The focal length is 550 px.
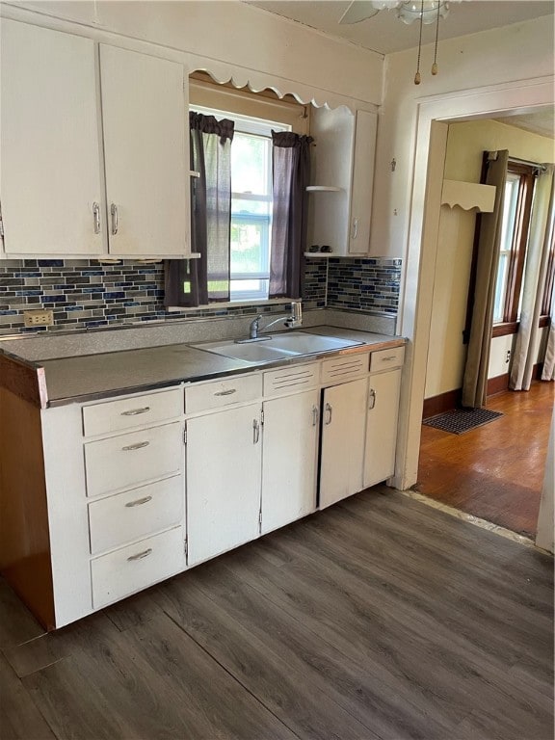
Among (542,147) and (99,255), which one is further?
(542,147)

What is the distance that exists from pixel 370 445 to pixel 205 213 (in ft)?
5.09

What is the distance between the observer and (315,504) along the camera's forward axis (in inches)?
114

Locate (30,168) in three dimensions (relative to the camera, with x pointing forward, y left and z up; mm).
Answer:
(1956, 880, 719)

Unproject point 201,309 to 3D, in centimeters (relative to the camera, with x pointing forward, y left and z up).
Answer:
(296, 41, 32)

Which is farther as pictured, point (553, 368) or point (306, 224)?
point (553, 368)

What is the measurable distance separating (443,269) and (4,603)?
3.70m

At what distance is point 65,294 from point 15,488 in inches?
33.4

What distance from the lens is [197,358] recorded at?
8.33ft

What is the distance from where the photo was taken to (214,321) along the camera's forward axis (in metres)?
3.01

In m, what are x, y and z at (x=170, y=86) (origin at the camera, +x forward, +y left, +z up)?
(2.25, 0.44, 1.16)

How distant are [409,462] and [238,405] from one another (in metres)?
1.40

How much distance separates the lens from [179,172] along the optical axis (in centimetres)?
235

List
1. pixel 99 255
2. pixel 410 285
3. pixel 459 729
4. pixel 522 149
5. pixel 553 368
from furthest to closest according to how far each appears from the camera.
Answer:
1. pixel 553 368
2. pixel 522 149
3. pixel 410 285
4. pixel 99 255
5. pixel 459 729

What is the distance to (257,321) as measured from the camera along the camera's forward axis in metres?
3.05

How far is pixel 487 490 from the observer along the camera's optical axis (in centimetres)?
334

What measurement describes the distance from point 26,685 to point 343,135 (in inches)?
116

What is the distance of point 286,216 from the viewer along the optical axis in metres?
3.21

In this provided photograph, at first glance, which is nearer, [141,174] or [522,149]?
[141,174]

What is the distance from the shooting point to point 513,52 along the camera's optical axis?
2.52 metres

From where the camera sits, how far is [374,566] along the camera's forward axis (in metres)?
2.55

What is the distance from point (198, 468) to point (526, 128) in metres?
4.26

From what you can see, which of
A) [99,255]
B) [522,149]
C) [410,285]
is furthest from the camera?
[522,149]
